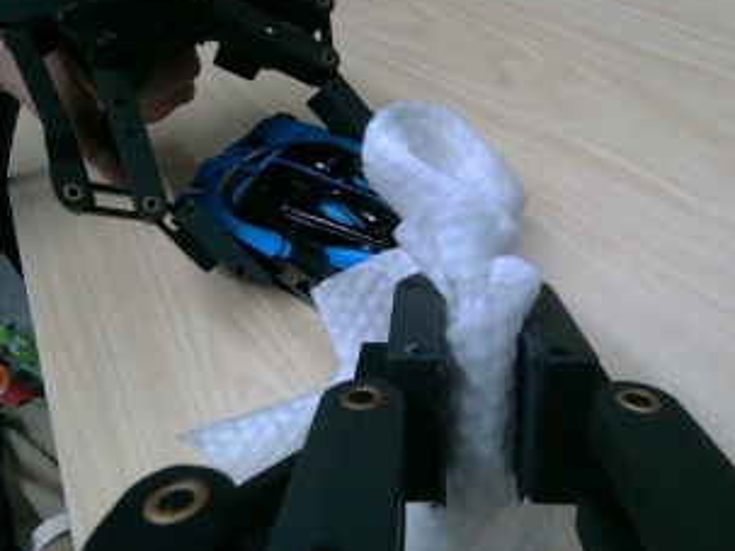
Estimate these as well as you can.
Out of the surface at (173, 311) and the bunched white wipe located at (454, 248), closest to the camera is the bunched white wipe located at (454, 248).
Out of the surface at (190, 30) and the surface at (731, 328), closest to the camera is the surface at (731, 328).
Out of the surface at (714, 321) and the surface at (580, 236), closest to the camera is the surface at (714, 321).
